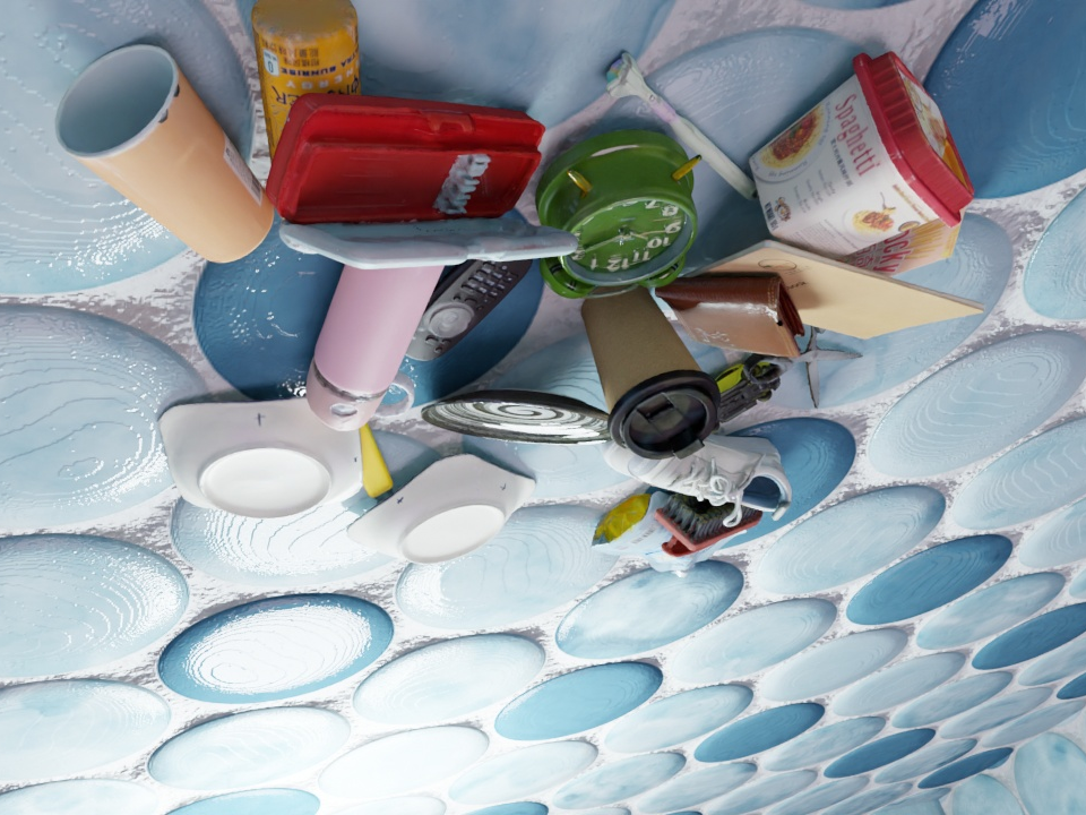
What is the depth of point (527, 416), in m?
0.89
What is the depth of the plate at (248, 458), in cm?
88.9
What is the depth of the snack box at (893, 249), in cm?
88.7
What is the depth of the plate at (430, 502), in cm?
103.9
